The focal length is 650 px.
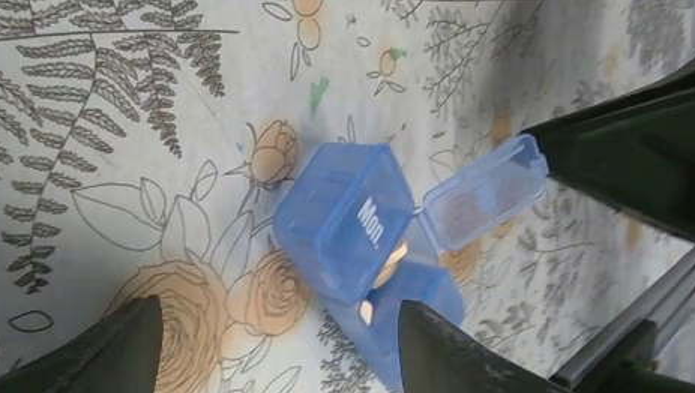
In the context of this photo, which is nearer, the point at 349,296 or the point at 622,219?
the point at 349,296

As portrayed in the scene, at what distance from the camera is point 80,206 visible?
13.1 centimetres

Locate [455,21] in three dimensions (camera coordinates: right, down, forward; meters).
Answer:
(0.039, -0.063, 0.244)

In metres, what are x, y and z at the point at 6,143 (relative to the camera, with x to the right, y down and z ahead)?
(-0.065, -0.010, 0.117)

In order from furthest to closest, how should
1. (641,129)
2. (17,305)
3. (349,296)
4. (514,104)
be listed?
(514,104)
(641,129)
(349,296)
(17,305)

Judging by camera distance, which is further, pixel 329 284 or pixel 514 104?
pixel 514 104

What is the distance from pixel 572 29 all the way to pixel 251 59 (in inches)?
8.70

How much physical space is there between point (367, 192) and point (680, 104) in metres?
0.13

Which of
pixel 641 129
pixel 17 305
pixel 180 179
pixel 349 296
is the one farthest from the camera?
pixel 641 129

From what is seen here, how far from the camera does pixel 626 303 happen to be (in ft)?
1.61

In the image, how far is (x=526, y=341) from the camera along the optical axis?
343 mm

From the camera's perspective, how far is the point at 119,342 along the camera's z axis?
0.11 metres

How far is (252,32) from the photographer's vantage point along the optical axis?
16.4 centimetres

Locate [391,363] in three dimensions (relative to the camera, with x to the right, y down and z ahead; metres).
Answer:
(0.013, 0.052, 0.201)

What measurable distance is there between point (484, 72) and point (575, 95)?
0.10 meters

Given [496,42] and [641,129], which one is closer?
[641,129]

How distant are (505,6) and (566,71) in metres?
0.08

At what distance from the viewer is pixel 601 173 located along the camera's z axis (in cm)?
23.6

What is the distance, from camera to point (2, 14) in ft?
0.38

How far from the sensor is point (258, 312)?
179mm

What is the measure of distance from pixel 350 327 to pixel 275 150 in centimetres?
5.9

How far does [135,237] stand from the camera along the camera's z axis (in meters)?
0.14

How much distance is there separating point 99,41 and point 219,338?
81mm
